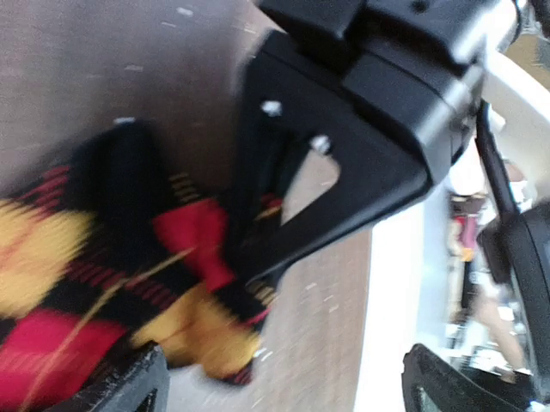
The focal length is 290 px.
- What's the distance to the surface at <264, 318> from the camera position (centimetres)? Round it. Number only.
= 11
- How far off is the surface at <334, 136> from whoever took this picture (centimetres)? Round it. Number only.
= 7
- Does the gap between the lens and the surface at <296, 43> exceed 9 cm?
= no
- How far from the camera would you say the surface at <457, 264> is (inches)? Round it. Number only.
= 22
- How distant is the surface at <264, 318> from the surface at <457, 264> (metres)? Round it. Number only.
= 0.60
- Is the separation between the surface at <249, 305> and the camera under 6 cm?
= no
